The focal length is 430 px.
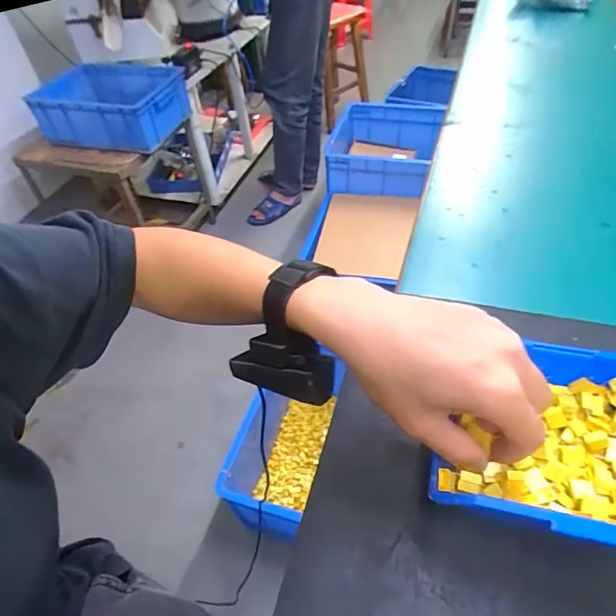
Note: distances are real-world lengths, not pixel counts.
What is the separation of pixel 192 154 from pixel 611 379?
142.7 cm

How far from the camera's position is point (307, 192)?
66.00 inches

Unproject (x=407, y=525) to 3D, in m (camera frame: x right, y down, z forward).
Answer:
(0.066, 0.144, 0.281)

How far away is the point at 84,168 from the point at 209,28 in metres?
0.602

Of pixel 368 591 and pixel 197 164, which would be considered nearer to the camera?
pixel 368 591

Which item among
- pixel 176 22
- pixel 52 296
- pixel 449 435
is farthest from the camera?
pixel 176 22

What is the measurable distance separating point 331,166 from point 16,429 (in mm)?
1124

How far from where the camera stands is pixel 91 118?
109.3 centimetres

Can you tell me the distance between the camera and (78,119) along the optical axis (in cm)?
111.6

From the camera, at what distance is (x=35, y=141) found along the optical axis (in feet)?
3.880

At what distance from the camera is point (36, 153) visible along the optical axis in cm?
119.4

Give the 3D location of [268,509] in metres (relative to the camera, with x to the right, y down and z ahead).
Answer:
(-0.074, 0.373, 0.787)

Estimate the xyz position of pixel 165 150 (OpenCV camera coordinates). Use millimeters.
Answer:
(-504, -558, 1505)

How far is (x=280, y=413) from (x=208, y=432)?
0.630 feet

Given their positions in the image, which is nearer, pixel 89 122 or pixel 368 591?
pixel 368 591

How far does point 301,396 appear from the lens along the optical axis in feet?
0.921

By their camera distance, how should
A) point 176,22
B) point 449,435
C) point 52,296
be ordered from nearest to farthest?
point 449,435 < point 52,296 < point 176,22

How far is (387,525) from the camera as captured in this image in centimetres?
28.2

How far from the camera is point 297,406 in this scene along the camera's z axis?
1108 millimetres

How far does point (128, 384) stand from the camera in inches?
46.37

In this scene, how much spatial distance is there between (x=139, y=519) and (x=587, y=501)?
39.63 inches

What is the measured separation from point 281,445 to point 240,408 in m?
0.142

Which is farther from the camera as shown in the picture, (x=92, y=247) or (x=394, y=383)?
(x=92, y=247)
